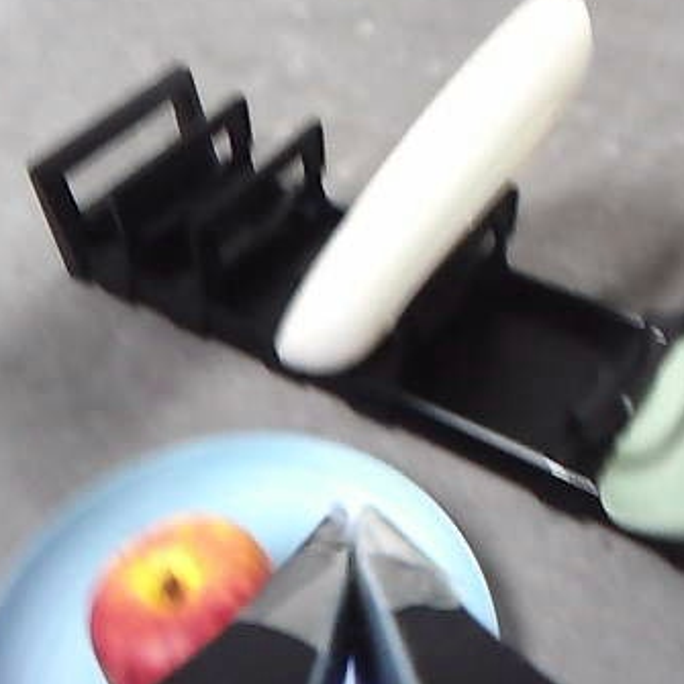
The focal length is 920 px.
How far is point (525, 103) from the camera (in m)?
0.324
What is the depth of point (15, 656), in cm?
36.1
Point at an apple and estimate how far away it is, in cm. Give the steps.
Pixel: (180, 580)
Endpoints: (96, 653), (244, 530)
Span in the image = √((244 − 96)² + (653 − 530)²) = 192 px
Physical span ≈ 6.2 cm
Depth = focal length × physical span ÷ span in the image = 920 × 6.2 ÷ 192 = 29.7 cm
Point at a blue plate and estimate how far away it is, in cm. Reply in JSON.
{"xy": [276, 482], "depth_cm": 41.2}
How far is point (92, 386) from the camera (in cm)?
47.6
